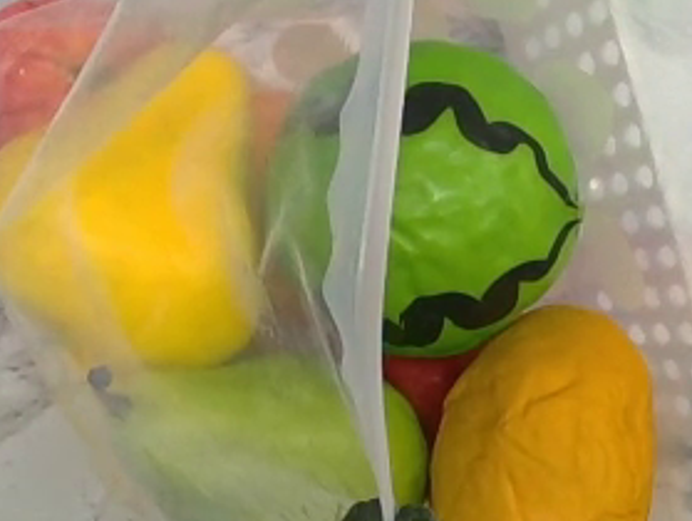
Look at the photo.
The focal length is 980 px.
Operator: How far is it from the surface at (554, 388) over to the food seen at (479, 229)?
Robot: 4.3 centimeters
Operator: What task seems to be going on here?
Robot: Toy-like fruits seem to be being packed into or taken out of a clear plastic bag.
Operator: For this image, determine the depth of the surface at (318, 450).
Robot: 22.9 centimeters
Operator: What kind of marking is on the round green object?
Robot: Wavy black stripes
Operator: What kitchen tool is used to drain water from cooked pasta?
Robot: A colander
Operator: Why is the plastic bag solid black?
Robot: It isn't; it's see-through
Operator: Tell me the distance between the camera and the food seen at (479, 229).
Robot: 22.8 centimeters
